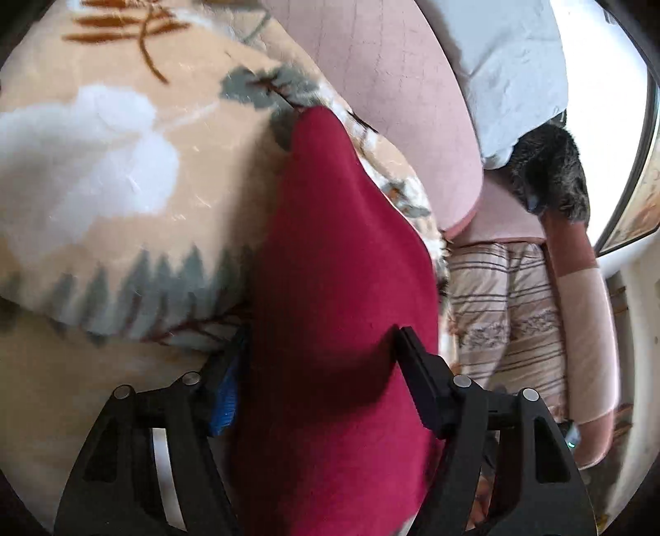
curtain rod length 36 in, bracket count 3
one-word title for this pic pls Upholstery
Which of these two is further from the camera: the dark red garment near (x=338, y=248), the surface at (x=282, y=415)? I think the dark red garment near (x=338, y=248).
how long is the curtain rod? The curtain rod is 36 in long.
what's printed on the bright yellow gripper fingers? The gripper fingers are black, not yellow, and I can't see any print on them.
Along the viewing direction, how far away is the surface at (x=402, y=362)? 10.4 centimeters, roughly.
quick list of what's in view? Red fabric, a floral-print cloth, pink and light blue cushions, a striped cushion, something dark and furry, part of a framed picture and black gripper fingers.
